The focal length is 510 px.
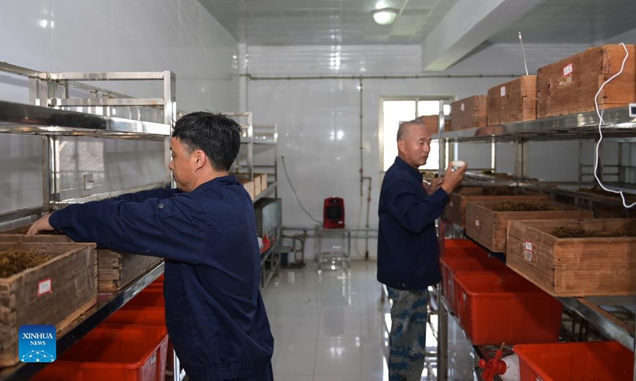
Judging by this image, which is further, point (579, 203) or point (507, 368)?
point (579, 203)

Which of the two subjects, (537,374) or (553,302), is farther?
(553,302)

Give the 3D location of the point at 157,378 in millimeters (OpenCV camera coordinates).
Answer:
(-650, 759, 2051)

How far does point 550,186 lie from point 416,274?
1.55 metres

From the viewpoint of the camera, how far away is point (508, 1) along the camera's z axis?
3.98 metres

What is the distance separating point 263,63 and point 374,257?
11.4ft

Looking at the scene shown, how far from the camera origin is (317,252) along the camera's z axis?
7.79 metres

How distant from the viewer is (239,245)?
5.62ft

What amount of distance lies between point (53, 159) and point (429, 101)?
628cm

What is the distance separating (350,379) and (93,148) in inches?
96.0

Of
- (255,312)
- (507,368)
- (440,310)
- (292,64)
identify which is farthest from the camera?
(292,64)

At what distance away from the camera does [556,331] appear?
2.70m

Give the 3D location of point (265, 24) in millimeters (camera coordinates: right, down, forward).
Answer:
(-674, -2125, 6484)

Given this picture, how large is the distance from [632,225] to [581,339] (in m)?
1.07

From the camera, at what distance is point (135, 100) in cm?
239

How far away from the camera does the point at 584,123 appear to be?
1772 millimetres

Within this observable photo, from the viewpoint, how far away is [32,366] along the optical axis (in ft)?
4.09

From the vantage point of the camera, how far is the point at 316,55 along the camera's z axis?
7.82 m

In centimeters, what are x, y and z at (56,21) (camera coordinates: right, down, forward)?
(-146, -95, 284)

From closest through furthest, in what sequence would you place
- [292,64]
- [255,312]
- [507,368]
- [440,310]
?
[255,312] → [507,368] → [440,310] → [292,64]

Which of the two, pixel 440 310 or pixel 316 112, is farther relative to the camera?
pixel 316 112

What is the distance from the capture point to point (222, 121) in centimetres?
177

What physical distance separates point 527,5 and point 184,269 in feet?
12.0
